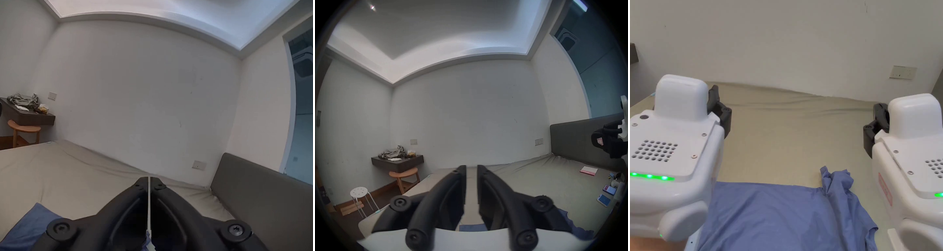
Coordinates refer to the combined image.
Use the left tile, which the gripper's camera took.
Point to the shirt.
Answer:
(27, 230)

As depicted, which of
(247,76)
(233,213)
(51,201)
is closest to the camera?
(51,201)

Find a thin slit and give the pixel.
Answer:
[149,182]

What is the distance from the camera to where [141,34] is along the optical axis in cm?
138.6

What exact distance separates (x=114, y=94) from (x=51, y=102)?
100.0cm

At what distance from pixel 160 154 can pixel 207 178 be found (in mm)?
707

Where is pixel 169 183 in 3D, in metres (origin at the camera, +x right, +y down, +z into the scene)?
(0.141, 0.623, 1.248)

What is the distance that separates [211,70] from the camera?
55.83 inches

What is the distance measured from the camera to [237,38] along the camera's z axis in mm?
1296

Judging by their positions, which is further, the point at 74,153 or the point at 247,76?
the point at 247,76

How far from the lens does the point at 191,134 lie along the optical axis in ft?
4.64

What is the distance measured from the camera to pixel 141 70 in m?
1.39

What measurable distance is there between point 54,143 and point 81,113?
49.8 cm

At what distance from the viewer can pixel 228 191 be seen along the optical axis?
101.2 centimetres

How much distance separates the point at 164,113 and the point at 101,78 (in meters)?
0.89

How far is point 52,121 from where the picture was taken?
4.337 feet

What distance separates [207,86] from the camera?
141.8 cm

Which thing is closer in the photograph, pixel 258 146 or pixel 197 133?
pixel 258 146

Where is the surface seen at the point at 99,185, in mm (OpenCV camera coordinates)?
(-419, 449, 801)
